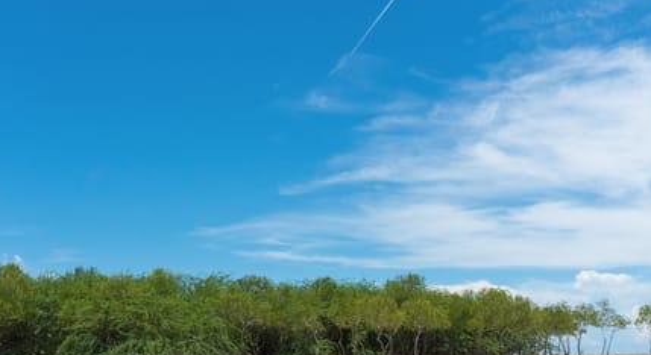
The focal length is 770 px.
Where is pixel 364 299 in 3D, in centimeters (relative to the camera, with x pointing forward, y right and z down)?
(4383, 222, 691)

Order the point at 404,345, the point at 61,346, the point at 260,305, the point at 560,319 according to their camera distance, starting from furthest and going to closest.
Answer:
the point at 560,319, the point at 404,345, the point at 260,305, the point at 61,346

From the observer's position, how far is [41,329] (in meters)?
41.0

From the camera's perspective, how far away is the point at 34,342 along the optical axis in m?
41.1

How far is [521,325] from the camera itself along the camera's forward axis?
53.3 meters

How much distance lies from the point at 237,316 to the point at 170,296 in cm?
385

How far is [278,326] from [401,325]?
726 cm

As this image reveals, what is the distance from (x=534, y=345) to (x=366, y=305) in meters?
21.8

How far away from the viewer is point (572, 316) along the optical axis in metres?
62.3

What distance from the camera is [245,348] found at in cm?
4285

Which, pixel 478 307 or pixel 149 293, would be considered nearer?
pixel 149 293

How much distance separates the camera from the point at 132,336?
117ft

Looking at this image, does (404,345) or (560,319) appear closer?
(404,345)

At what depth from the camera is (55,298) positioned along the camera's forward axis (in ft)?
136

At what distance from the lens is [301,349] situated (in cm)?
4479

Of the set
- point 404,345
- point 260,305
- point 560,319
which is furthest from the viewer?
point 560,319

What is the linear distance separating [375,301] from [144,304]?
42.4ft

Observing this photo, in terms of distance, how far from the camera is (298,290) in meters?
49.4

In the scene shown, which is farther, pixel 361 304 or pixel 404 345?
pixel 404 345

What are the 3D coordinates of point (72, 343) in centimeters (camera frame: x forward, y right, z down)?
(3631, -1198, 786)

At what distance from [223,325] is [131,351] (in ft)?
22.3

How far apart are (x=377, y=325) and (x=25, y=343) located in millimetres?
18982

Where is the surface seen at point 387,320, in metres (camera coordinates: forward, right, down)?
(42.76, 3.41, 7.90)
